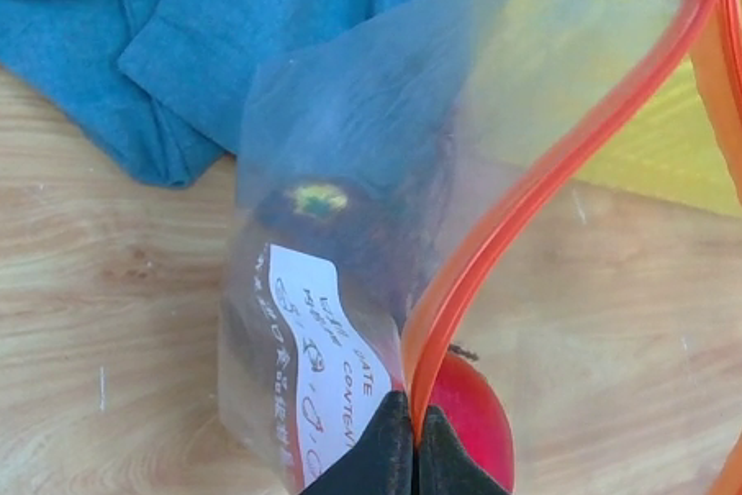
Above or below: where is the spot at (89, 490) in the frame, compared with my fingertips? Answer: The spot at (89, 490) appears below the fingertips in the frame.
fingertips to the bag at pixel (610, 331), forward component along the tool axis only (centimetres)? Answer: That'd be 23.2 centimetres.
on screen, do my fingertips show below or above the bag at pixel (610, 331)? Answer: In the photo, the fingertips are below the bag at pixel (610, 331).
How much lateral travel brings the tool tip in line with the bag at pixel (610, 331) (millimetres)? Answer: Estimate: 139 millimetres to the right.
